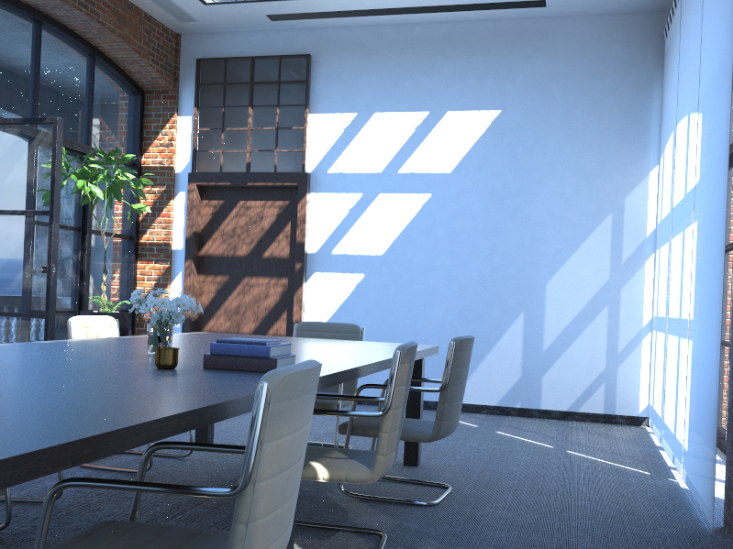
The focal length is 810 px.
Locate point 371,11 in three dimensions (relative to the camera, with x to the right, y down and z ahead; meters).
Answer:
(0.05, -2.91, 9.11)

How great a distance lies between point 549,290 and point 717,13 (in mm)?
3769

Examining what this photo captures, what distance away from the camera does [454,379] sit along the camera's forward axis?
14.4 feet

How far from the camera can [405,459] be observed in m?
5.43

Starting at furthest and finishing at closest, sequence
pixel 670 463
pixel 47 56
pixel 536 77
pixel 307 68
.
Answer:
pixel 307 68 → pixel 536 77 → pixel 47 56 → pixel 670 463

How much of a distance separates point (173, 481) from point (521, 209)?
15.7 feet

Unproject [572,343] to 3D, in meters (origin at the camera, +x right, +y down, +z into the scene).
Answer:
(2.03, 0.68, 8.01)

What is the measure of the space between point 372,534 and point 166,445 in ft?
5.33

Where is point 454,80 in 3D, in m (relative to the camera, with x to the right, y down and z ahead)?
(0.90, -1.99, 8.42)

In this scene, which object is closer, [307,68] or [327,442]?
[327,442]

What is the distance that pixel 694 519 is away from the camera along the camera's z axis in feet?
14.2

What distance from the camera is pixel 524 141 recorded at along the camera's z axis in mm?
8213

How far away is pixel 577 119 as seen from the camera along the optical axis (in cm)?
809

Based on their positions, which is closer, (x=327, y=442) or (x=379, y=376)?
(x=327, y=442)

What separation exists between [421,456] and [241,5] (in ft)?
16.3

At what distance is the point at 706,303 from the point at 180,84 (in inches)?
257

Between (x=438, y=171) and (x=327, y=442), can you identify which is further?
(x=438, y=171)

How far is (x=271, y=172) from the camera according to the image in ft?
28.8

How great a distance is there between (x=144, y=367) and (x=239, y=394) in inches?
32.4

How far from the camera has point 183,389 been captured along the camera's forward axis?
7.84 ft

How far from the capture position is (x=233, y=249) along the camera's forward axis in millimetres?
9017

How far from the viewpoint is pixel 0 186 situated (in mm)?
6666

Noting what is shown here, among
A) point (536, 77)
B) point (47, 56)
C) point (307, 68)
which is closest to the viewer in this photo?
point (47, 56)
